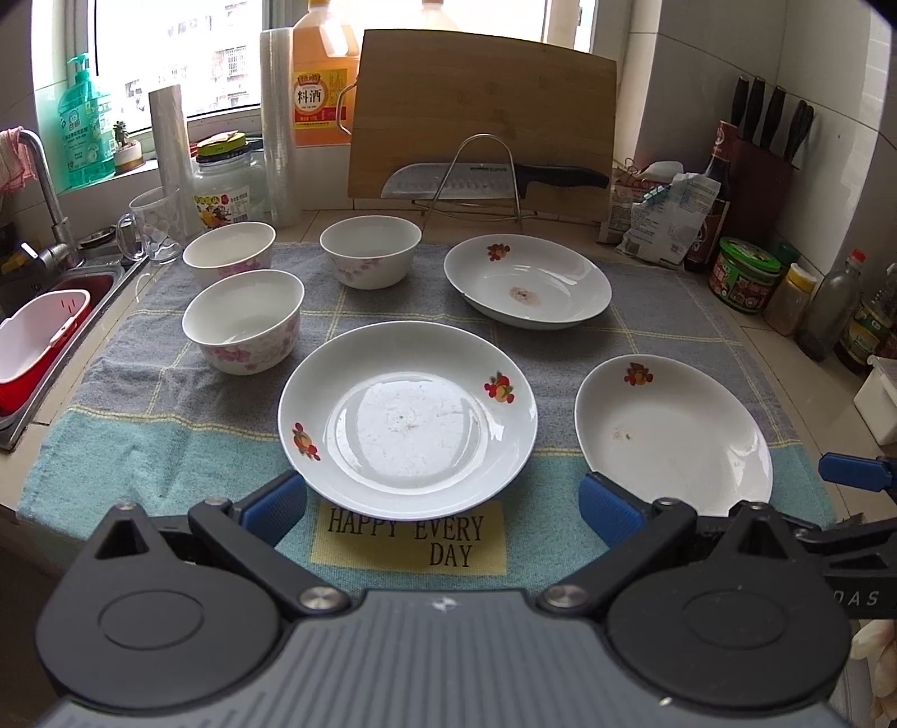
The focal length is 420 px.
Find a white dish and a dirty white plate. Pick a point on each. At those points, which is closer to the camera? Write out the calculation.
White dish: pixel (525, 281), depth ≈ 45.6 cm
Dirty white plate: pixel (403, 420), depth ≈ 30.6 cm
Depths: 30.6 < 45.6
Closer to the camera: dirty white plate
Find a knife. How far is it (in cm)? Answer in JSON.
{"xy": [471, 180], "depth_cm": 48.7}
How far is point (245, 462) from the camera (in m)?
0.27
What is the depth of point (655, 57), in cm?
42.4
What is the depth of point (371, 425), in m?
0.30
